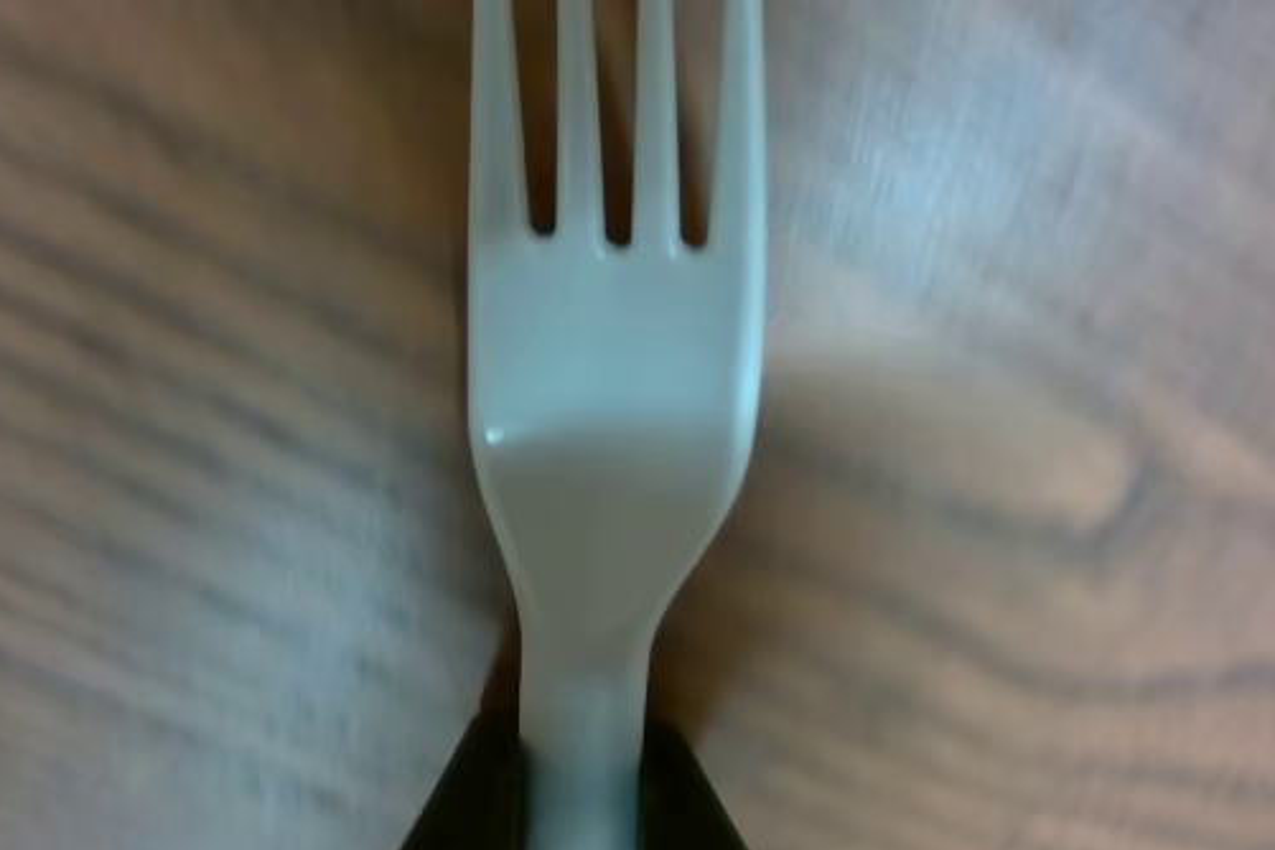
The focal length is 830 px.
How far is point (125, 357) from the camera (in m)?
0.08
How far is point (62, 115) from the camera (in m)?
0.07
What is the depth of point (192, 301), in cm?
7.5
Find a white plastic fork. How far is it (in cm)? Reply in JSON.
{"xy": [612, 436], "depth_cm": 7.7}
